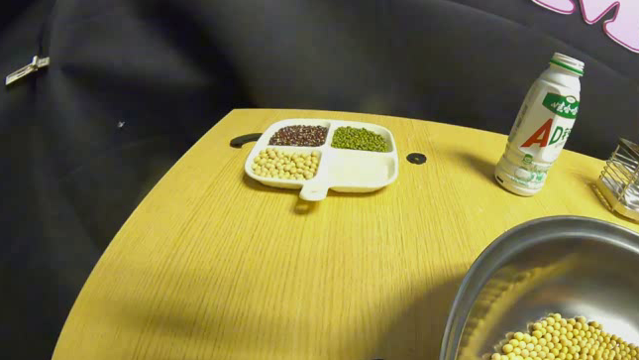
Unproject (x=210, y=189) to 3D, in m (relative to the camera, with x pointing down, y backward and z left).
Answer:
(0.006, -0.304, 0.109)

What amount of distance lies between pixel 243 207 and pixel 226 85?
34.5 cm

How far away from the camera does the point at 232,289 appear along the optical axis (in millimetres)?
197

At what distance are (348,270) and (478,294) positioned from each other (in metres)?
0.106

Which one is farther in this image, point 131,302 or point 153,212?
point 153,212

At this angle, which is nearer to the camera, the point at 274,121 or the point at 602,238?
the point at 602,238

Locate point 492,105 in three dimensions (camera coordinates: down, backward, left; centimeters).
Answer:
(-18.4, -54.5, -32.3)

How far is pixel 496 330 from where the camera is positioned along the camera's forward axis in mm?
151

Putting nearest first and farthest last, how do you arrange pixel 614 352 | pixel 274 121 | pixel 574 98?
pixel 614 352 < pixel 574 98 < pixel 274 121

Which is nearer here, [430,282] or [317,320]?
[317,320]

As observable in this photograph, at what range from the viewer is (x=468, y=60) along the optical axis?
51.1cm

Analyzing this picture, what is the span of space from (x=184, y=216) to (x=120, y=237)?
0.217ft

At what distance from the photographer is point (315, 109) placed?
1.839ft

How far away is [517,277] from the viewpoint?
15.5 cm

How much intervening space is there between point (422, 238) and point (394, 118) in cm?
32.5

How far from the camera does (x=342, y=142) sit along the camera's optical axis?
1.216 feet

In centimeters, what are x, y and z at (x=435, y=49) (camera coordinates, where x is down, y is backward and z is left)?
(-28.1, -50.8, -18.7)

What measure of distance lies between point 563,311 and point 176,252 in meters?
0.303

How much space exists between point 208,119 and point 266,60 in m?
0.156

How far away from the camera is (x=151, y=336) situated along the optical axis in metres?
0.159

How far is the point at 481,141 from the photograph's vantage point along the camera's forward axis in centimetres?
46.6

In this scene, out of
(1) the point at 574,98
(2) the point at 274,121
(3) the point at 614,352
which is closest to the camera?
(3) the point at 614,352

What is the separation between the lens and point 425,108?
1.867 ft
